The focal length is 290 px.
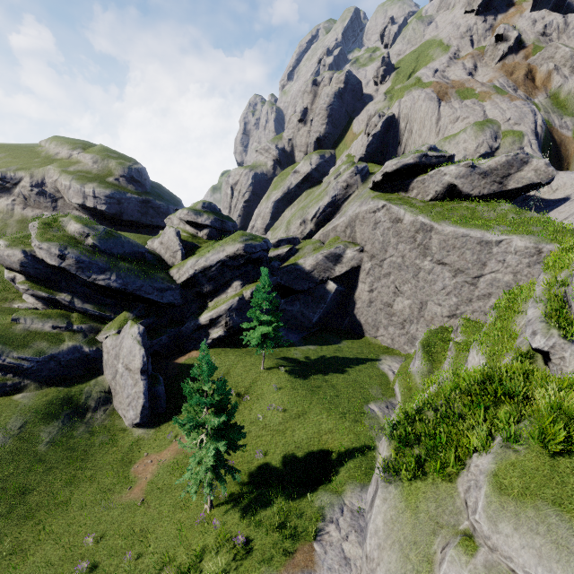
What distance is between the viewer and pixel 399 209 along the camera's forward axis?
108 feet

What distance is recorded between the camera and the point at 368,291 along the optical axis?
1515 inches

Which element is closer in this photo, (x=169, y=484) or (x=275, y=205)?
(x=169, y=484)

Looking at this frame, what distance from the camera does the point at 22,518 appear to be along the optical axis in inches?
728

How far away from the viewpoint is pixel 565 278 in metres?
14.8

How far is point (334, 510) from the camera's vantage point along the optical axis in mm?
15328

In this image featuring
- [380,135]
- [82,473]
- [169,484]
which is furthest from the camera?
[380,135]

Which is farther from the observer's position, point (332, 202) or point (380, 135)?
point (380, 135)

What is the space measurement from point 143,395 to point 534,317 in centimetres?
2860

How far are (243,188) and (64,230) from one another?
4523cm

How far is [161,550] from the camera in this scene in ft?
53.5

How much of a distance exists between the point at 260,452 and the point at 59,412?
1840cm

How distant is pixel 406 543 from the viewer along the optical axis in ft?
29.5

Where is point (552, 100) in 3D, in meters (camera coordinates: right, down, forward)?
(47.37, -33.31, 51.12)

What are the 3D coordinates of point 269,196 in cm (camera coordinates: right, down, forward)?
(-404, -2081, 6625)

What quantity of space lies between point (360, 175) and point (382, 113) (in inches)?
700

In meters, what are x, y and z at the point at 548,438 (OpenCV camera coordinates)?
(7.63, 4.41, 8.38)

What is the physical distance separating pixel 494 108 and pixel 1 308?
74.2 metres

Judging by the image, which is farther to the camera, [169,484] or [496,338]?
[169,484]

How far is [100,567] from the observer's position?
52.4 ft

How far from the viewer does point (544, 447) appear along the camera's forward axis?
27.1 feet

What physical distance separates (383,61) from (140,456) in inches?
3812

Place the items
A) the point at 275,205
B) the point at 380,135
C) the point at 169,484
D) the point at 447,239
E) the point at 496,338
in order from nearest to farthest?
the point at 496,338 → the point at 169,484 → the point at 447,239 → the point at 380,135 → the point at 275,205
